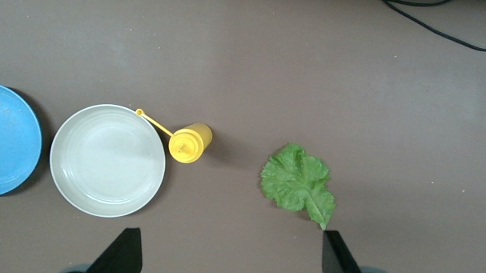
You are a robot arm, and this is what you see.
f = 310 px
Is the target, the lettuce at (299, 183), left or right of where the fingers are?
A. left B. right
B. right
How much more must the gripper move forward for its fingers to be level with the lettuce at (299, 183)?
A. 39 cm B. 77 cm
A. 39 cm
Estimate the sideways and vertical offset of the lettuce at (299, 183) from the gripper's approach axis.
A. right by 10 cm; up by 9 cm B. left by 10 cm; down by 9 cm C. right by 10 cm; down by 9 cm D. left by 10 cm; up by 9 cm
C. right by 10 cm; down by 9 cm
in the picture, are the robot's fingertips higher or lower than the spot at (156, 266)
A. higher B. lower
A. higher
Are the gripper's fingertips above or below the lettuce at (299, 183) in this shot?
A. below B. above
A. below
